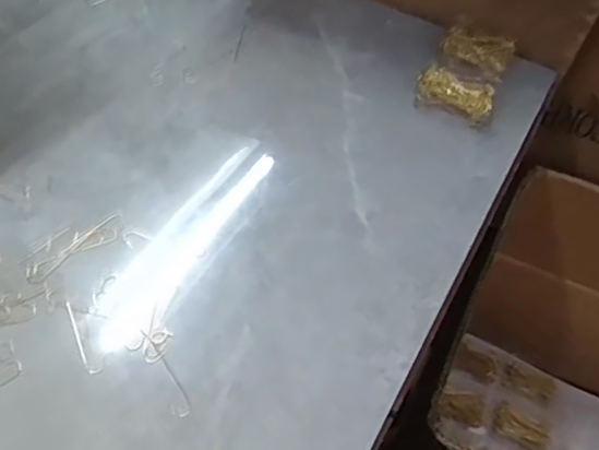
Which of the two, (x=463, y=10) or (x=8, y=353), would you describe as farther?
(x=463, y=10)

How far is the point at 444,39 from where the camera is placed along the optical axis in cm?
63.6

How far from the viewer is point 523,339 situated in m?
0.90

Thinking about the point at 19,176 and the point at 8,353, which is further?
the point at 19,176

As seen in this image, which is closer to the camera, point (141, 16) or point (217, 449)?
point (217, 449)

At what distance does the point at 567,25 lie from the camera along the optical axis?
652mm

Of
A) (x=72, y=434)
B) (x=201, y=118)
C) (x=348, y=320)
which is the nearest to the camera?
(x=72, y=434)

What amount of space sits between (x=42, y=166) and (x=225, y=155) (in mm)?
150

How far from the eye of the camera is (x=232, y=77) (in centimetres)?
59.4

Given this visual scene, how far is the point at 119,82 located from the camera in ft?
1.90

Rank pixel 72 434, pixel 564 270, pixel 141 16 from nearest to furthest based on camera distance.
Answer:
pixel 72 434, pixel 141 16, pixel 564 270

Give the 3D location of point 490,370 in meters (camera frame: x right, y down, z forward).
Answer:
(0.277, 0.211, 0.892)

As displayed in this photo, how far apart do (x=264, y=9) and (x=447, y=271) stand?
37.5 centimetres

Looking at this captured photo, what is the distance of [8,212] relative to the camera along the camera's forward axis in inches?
18.81

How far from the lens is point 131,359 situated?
16.10 inches

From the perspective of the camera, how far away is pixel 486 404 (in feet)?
2.91

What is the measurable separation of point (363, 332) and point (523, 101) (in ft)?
0.99

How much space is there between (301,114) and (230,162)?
3.49 inches

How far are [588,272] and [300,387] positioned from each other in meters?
0.48

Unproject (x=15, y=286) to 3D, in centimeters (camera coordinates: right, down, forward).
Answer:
(-20.2, 4.4, 43.7)

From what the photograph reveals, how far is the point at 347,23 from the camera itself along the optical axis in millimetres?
656

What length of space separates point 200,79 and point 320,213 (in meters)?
0.19

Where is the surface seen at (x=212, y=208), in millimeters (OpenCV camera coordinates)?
(-70, -14, 493)
